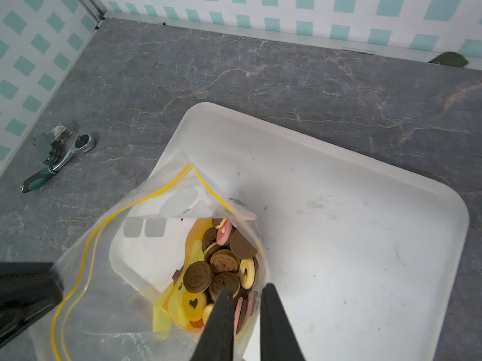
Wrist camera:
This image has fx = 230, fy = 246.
Q: Find the left/right offset of the white tray at column 363, row 227 relative to the tips of the gripper. Use cm.
A: 13.9 to the right
